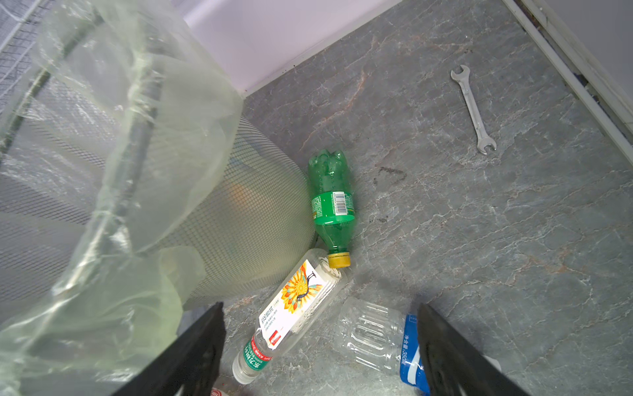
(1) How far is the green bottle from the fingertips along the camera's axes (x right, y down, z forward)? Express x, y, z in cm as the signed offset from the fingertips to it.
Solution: (1.4, -7.6, 23.5)
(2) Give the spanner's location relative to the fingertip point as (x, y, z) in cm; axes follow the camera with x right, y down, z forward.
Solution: (22.1, -11.3, 20.3)
